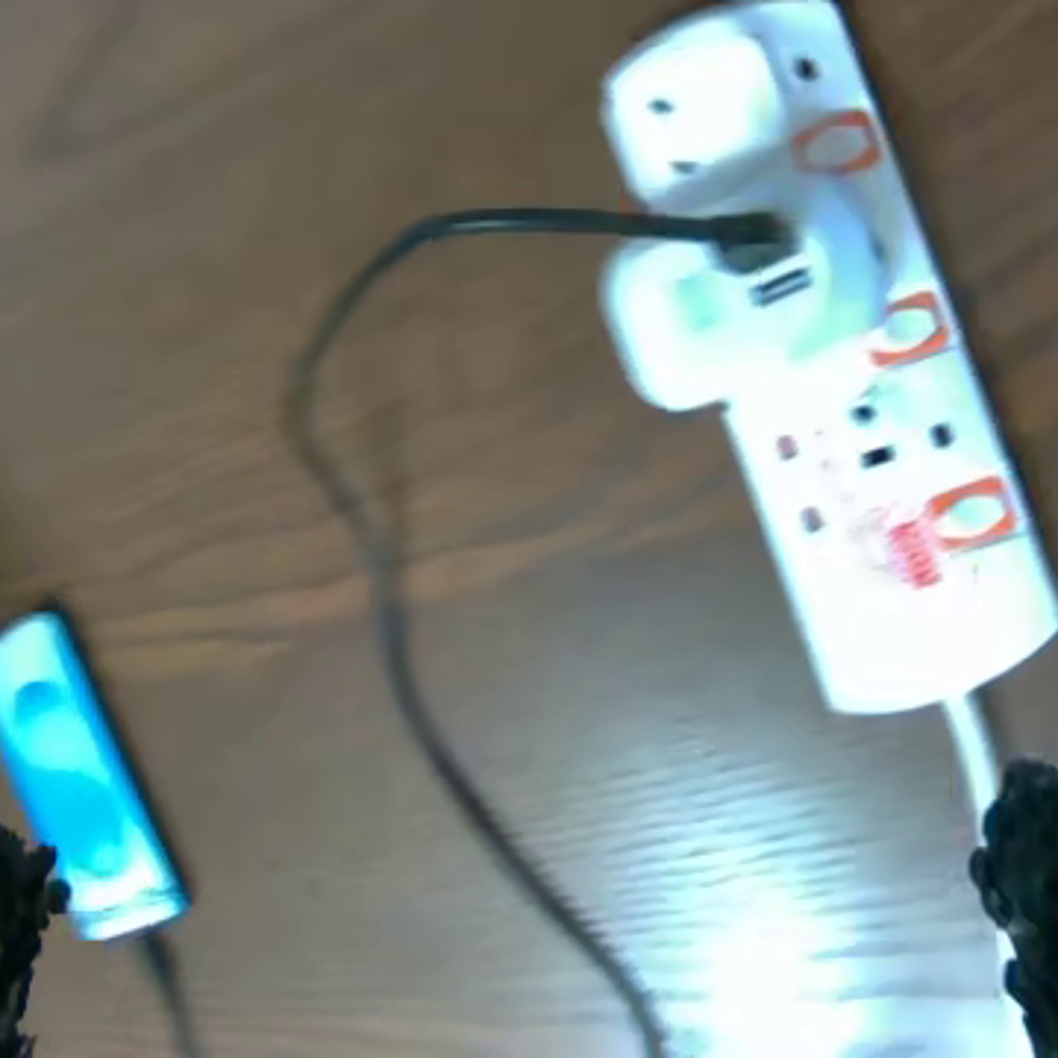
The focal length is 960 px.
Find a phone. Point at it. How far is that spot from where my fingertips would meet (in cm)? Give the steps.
Where the fingertips would meet: at (468, 875), depth: about 9.5 cm
Phone: at (30, 686), depth: about 45.9 cm
Forward = object depth - fingertip depth = 45.9 - 9.5 = 36.4 cm
Right of the fingertips: about -21.2 cm
Down from the fingertips: about 4.3 cm
Total distance = sqrt(forward^2 + right^2 + down^2) = sqrt(36.4^2 + (-21.2)^2 + 4.3^2) = 42.3 cm
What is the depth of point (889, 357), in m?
0.262
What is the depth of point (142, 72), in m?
0.391
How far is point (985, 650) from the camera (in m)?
0.261
